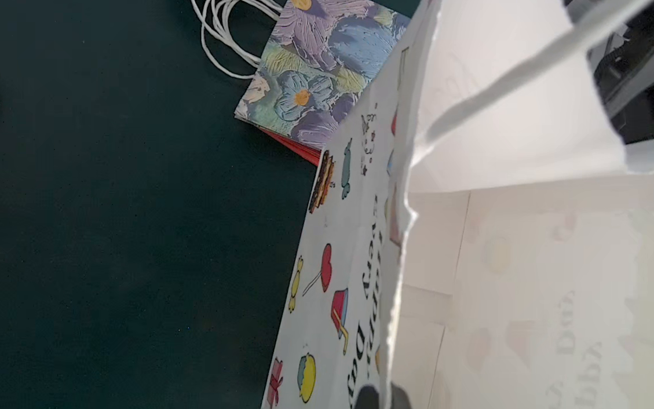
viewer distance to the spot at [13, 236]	36.7 cm
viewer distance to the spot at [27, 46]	42.2 cm
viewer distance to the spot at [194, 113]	42.8 cm
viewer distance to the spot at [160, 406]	34.3 cm
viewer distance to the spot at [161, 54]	44.3 cm
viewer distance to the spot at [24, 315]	35.0 cm
